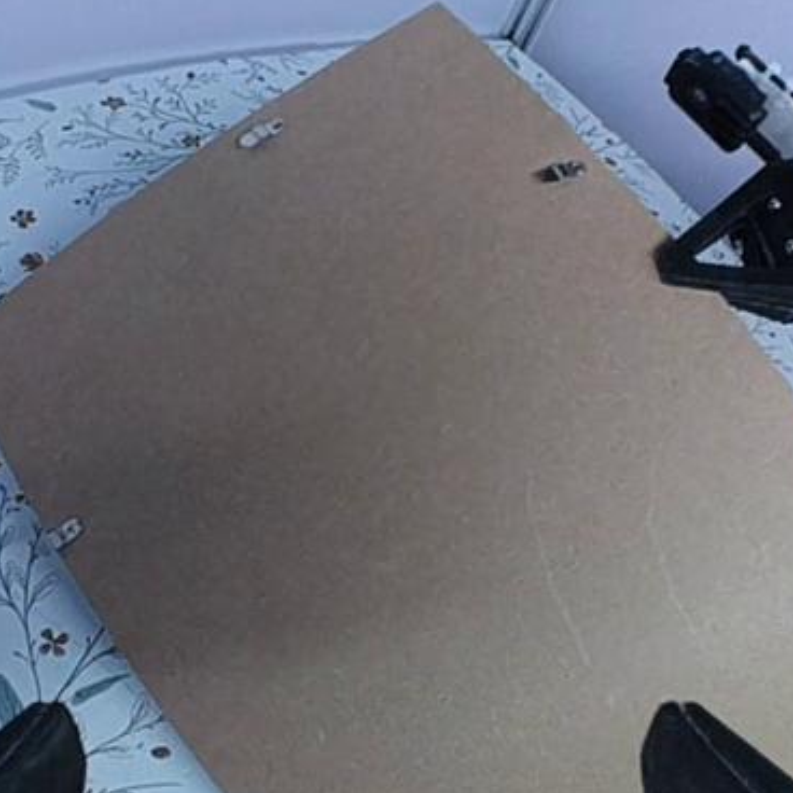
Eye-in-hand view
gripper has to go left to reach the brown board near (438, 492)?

No

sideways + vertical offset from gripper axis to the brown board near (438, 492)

Right: 3.0 cm; down: 7.8 cm

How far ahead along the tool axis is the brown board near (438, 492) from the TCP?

Around 18.1 cm

